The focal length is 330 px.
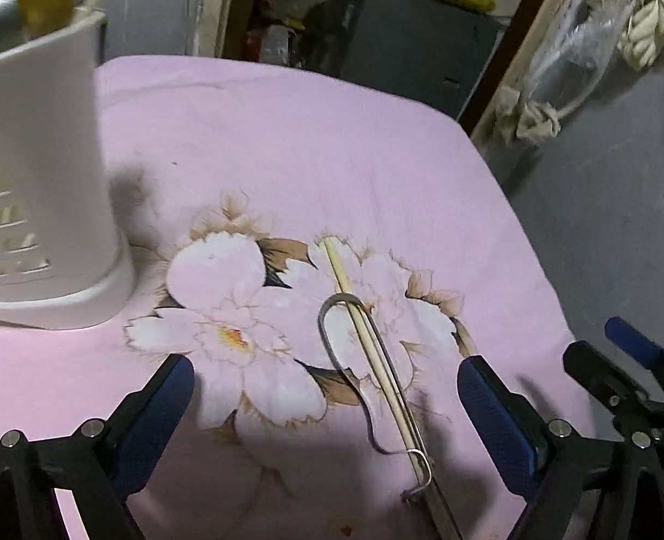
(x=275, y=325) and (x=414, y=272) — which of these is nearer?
(x=275, y=325)

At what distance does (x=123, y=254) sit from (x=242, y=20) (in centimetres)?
148.5

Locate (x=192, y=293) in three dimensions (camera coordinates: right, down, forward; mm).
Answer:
(-69, 12, 154)

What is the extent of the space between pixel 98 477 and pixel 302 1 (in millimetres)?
1942

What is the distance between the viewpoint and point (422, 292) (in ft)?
0.653

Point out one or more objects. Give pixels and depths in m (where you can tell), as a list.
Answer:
- chopstick (370,348): 0.163 m
- pink floral cloth (278,158): 0.230 m
- metal peeler (442,522): 0.112 m
- white utensil holder (23,190)

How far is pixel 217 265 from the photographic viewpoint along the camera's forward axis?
16.4 centimetres

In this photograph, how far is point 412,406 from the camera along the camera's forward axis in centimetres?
14.7

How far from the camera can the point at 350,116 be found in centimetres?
30.2

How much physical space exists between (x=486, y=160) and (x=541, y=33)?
394mm

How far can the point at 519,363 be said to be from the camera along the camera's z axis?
0.612 feet

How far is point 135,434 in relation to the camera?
0.217 feet

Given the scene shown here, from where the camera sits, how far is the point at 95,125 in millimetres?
84

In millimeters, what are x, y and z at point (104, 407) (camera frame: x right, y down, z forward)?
(-95, 59, 109)

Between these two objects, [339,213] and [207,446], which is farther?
[339,213]

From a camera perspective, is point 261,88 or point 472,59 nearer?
point 261,88

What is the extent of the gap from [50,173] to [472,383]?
5.88 inches

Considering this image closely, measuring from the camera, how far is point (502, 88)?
61.0cm
